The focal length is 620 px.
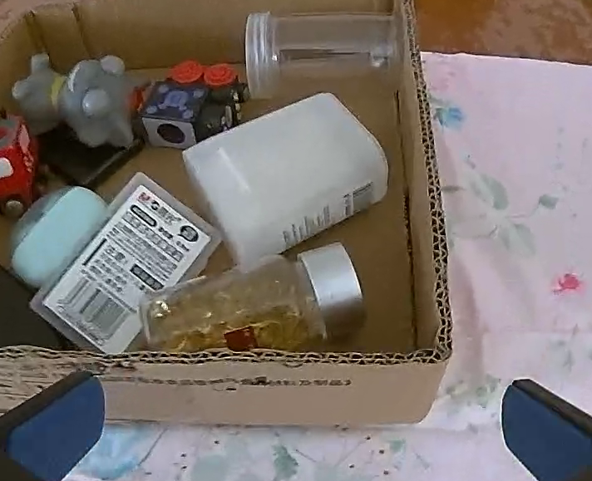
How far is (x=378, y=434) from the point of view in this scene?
0.896 feet

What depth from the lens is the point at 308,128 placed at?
0.975 feet

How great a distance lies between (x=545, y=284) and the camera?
1.024 feet

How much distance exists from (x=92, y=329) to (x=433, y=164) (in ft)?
0.562

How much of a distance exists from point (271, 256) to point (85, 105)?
143 mm

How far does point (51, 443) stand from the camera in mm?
105

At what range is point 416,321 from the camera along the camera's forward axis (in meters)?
0.279

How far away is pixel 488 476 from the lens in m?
0.259

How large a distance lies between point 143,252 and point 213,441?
0.095 metres

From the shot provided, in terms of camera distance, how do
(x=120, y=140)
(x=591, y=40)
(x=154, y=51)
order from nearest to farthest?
1. (x=120, y=140)
2. (x=154, y=51)
3. (x=591, y=40)

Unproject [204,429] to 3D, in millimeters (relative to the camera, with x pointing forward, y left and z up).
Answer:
(277, 43, -88)

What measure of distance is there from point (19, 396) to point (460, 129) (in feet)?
0.968

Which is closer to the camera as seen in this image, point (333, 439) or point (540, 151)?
point (333, 439)

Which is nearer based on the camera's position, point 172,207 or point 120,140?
point 172,207

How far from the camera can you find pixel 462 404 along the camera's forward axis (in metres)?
0.278

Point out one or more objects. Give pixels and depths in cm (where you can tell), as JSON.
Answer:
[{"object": "grey elephant toy", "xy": [90, 96], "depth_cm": 32.1}, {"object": "teal case", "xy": [56, 233], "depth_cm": 29.5}, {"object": "pink floral cloth", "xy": [576, 208], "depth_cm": 33.8}, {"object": "shallow cardboard box", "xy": [194, 391], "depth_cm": 23.5}, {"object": "clear lidded jar", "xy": [323, 46]}, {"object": "labelled plastic case", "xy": [131, 262], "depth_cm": 28.9}]

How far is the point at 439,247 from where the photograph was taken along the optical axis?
0.785 feet

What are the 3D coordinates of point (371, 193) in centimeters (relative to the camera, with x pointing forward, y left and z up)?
(30.0, -3.7, 2.3)
